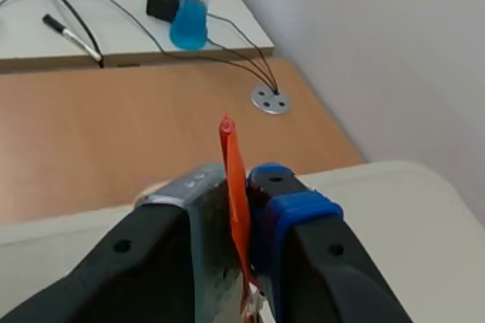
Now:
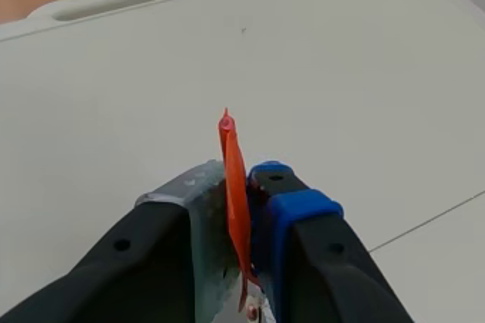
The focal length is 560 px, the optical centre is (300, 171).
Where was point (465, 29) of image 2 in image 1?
[476, 252]
